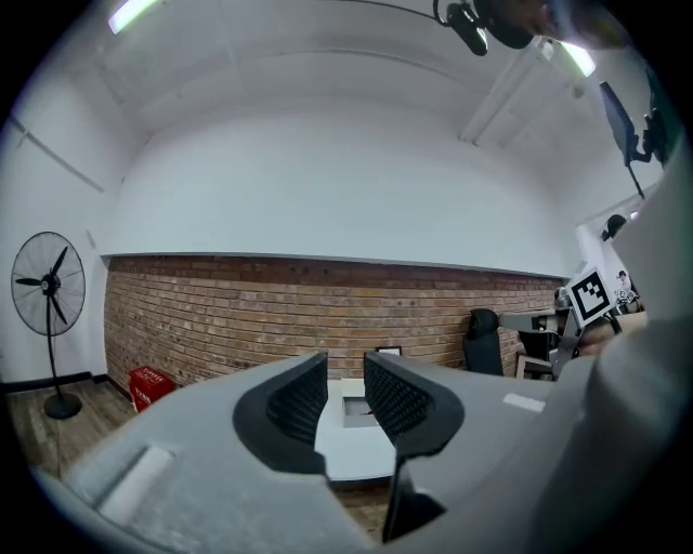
distance from camera to the spot at (419, 303):
37.6 in.
the box seen at (360, 408) distance from lens:
21.7 in.
the spot at (471, 179) behind the spot at (335, 234) (depth):
7.8 in.
